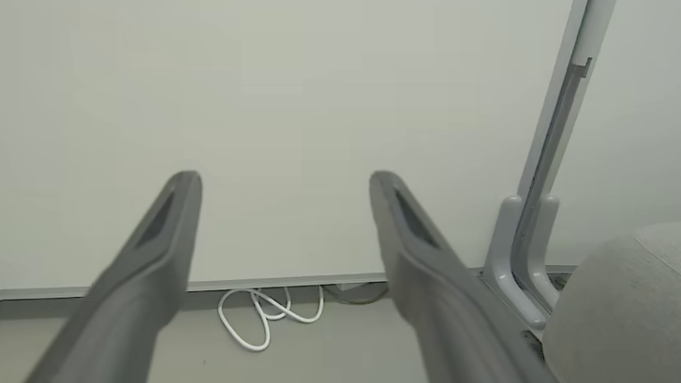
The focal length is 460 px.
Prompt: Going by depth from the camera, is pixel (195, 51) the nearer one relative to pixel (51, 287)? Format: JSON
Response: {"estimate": true}

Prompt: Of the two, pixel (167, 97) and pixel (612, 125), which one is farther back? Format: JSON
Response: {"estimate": "pixel (612, 125)"}

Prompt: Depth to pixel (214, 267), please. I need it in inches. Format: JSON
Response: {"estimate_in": 31.3}

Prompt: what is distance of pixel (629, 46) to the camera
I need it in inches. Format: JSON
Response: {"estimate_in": 31.2}

